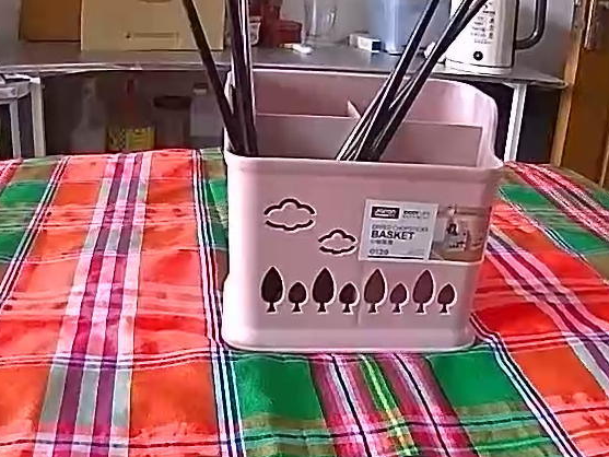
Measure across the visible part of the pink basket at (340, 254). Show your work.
Actual size ≈ 14.0 cm
Opposite edges: (227, 210), (488, 212)
Apparent size = √((488 - 227)² + (212 - 210)²) = 261 px
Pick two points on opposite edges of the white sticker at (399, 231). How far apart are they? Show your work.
Actual size ≈ 3.9 cm
Opposite edges: (362, 229), (433, 233)
Apparent size = √((433 - 362)² + (233 - 229)²) = 71 px
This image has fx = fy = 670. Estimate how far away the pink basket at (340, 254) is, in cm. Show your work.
Distance from the camera = focal length · actual size / apparent size = 670 · 14.0 / 261 = 35.9 cm
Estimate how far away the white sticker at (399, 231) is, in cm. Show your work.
Distance from the camera = focal length · actual size / apparent size = 670 · 3.9 / 71 = 36.8 cm
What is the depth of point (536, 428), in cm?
32.6
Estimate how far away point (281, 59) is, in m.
1.324
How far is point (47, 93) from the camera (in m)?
1.211
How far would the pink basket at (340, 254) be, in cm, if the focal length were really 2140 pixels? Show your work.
Distance from the camera = focal length · actual size / apparent size = 2140 · 14.0 / 261 = 114.8 cm
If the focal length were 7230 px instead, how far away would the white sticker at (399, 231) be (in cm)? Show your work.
Distance from the camera = focal length · actual size / apparent size = 7230 · 3.9 / 71 = 397.1 cm
